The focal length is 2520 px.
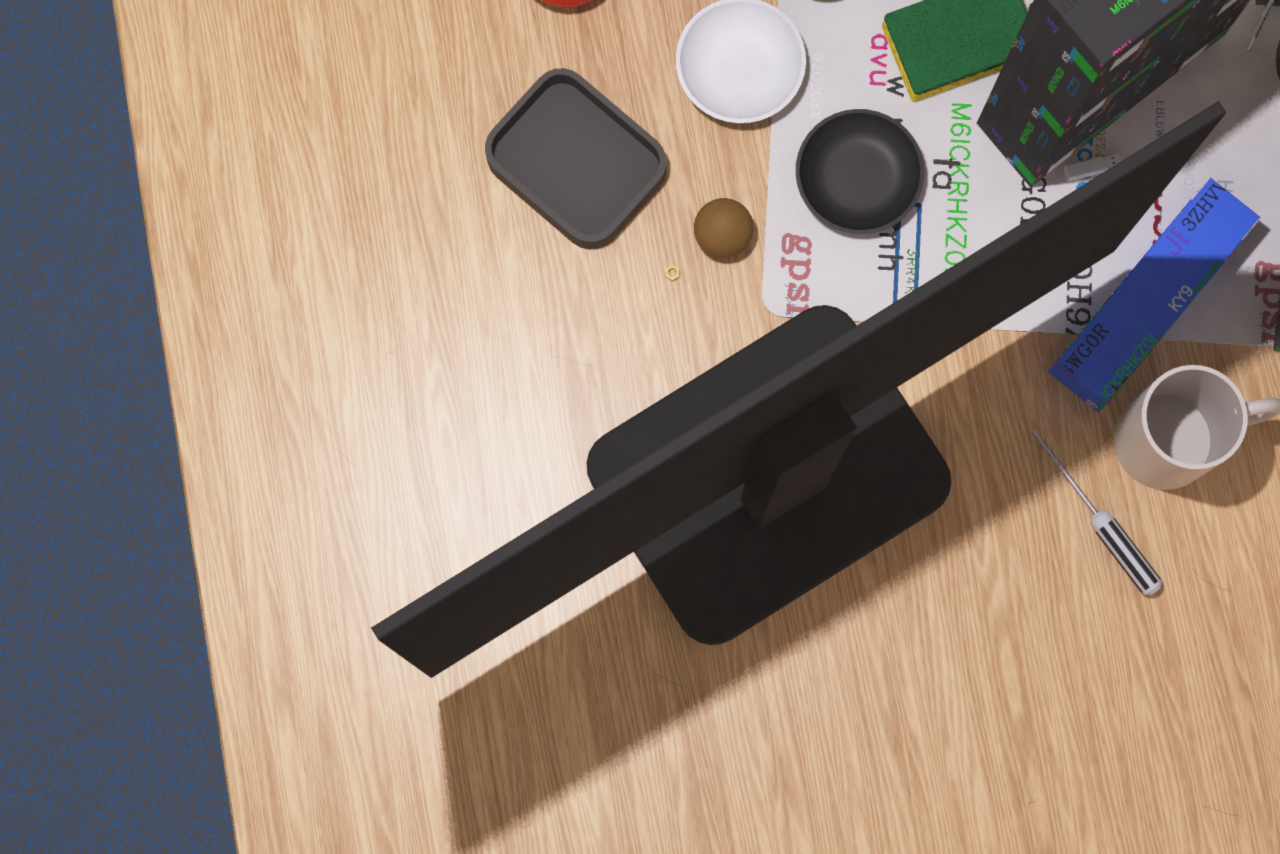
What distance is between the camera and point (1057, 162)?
1795 mm

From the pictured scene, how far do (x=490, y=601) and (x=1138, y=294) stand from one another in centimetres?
55.6

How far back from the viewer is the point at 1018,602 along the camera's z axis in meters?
1.769

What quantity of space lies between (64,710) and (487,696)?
87.5 centimetres

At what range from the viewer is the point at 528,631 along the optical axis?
5.796ft

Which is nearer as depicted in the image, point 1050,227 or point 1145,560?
point 1050,227

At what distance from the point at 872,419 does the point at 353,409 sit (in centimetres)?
36.8

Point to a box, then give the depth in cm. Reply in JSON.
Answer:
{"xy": [1154, 295], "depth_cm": 176.0}

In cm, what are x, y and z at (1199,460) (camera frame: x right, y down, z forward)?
(39.6, 2.4, 178.1)

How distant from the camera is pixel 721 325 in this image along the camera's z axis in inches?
70.91

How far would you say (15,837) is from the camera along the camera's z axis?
2475 millimetres

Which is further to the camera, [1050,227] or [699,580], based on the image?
[699,580]

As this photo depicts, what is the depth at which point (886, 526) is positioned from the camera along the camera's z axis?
5.791 ft

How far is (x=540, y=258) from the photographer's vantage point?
1.809m

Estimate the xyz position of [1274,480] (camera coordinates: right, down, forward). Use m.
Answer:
(0.449, 0.038, 1.783)

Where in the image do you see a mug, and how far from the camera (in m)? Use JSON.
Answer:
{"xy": [1185, 426], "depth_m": 1.785}

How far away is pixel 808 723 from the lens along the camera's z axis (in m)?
1.756

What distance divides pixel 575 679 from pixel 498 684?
54mm
